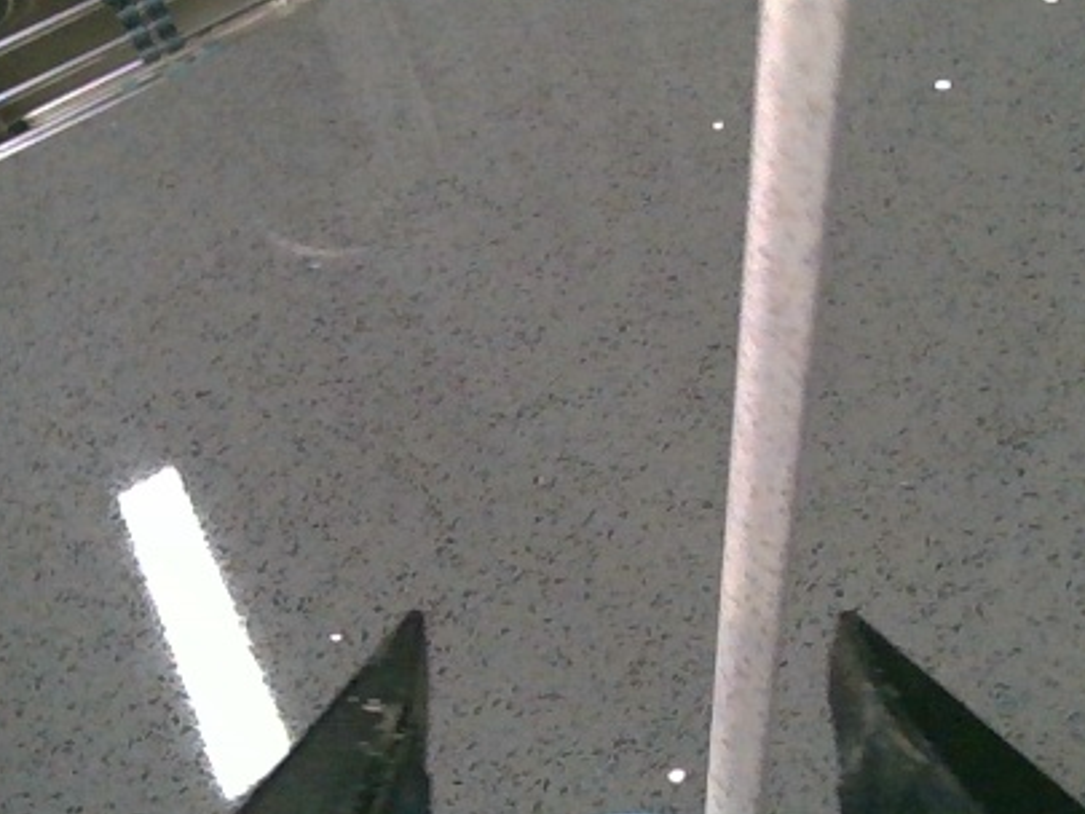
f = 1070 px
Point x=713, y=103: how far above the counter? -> 0.0 centimetres
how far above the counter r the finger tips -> 16.5 centimetres
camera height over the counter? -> 25.1 centimetres
